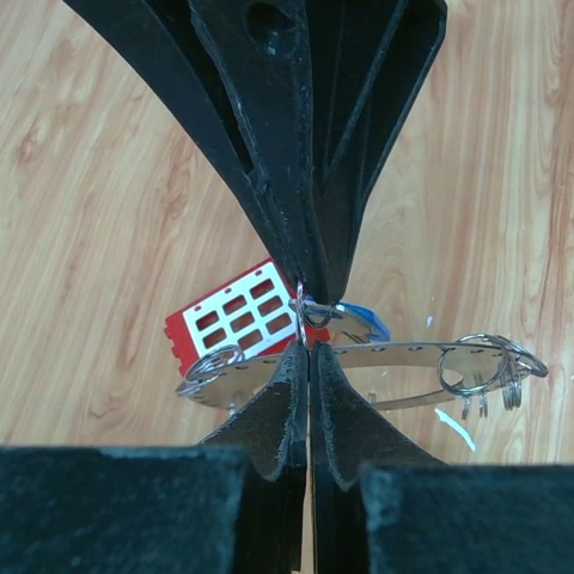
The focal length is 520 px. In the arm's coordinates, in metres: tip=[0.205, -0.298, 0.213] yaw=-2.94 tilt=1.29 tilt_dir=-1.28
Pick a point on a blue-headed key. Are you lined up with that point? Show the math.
Blue-headed key: at (367, 321)
Going straight down, the gripper lands at: (405, 435)
Offset right in the picture ≈ 0.014 m (as if seen from straight overhead; perspective puts the point's pixel left of the landing spot)
Offset up in the picture ≈ 0.013 m
Picture right, in the arm's axes = (cos(yaw), sin(yaw)) = (cos(-2.94), sin(-2.94)) = (-0.980, -0.200)
Picture up, in the arm's axes = (-sin(yaw), cos(yaw)) = (0.200, -0.980)
Move = offset right × picture right + offset up × picture up = 0.014 × (-0.980, -0.200) + 0.013 × (0.200, -0.980) = (-0.011, -0.016) m
New position = tip + move = (0.205, -0.298) + (-0.011, -0.016) = (0.194, -0.314) m
Distance to move = √((-0.011)² + (-0.016)²) = 0.019 m
Lined up (within 0.02 m)? 0.019 < 0.02, so yes
